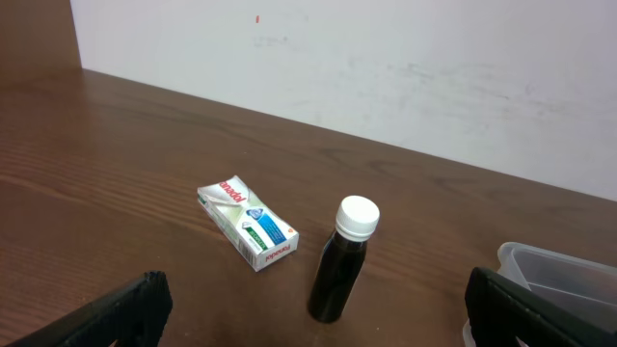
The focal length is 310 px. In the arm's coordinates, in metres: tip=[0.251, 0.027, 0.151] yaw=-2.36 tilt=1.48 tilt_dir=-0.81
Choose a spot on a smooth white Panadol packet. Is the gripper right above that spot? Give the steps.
Smooth white Panadol packet: pixel (262, 236)
Spot straight below the gripper: below the image
Offset right in the image ≈ -0.016 m
Offset up in the image ≈ 0.157 m
Image right, in the arm's axes = (cos(yaw), sin(yaw)) = (cos(-2.36), sin(-2.36)) = (-0.710, -0.704)
Image up, in the arm's axes = (-sin(yaw), cos(yaw)) = (0.704, -0.710)
Move = offset right × image right + offset up × image up = -0.016 × (-0.710, -0.704) + 0.157 × (0.704, -0.710) = (0.122, -0.100) m
New position = tip + move = (0.251, 0.027) + (0.122, -0.100) = (0.373, -0.073) m
Length of the move = √(0.122² + (-0.100)²) = 0.158 m
Lined up (within 0.02 m)? 0.158 ≥ 0.02, so no
